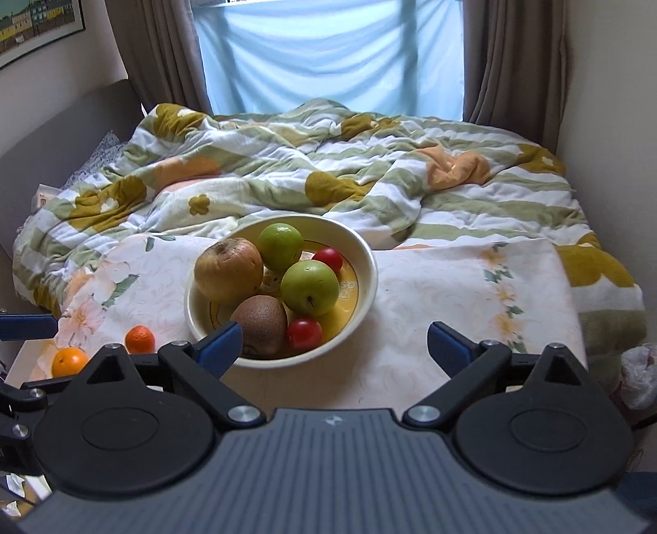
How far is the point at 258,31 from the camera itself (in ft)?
3.867

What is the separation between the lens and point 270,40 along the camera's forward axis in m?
1.206

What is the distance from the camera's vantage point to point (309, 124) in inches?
42.61

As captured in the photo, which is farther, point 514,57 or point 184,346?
point 514,57

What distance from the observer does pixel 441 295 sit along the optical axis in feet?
0.985

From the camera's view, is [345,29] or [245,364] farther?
[345,29]

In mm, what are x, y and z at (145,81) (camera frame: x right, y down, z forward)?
(-1003, -915, 1224)

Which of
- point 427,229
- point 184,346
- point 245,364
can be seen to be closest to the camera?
point 184,346

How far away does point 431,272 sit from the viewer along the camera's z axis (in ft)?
1.072

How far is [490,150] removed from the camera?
0.817 meters

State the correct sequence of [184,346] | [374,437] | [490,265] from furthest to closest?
[490,265], [184,346], [374,437]

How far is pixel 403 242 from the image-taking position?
622 millimetres

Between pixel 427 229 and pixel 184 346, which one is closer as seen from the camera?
pixel 184 346

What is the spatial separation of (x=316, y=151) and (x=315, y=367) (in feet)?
2.811

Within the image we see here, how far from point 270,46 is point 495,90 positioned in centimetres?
105.4

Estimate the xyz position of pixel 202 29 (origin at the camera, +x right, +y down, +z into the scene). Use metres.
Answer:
(-0.673, -1.157, 1.169)

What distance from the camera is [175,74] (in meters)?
1.196

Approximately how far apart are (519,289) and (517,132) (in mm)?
1170

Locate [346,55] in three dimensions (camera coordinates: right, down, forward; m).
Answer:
(0.066, -0.911, 1.207)

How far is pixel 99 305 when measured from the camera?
33.0 cm

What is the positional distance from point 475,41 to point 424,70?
0.308 meters

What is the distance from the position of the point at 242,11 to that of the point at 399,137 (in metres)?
1.058

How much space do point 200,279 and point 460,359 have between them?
0.810 ft
